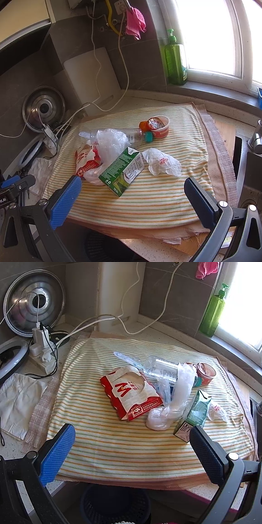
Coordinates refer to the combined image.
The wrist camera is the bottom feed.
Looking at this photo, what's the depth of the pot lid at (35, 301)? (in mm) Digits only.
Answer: 367
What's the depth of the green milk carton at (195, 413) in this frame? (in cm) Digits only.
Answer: 25.8
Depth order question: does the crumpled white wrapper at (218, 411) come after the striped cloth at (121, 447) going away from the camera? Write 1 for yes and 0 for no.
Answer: 1
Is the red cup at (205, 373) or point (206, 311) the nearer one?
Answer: red cup at (205, 373)
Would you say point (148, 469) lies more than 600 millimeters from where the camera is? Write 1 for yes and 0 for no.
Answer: 0
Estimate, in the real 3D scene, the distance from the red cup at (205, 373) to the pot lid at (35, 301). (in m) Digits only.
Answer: 0.670
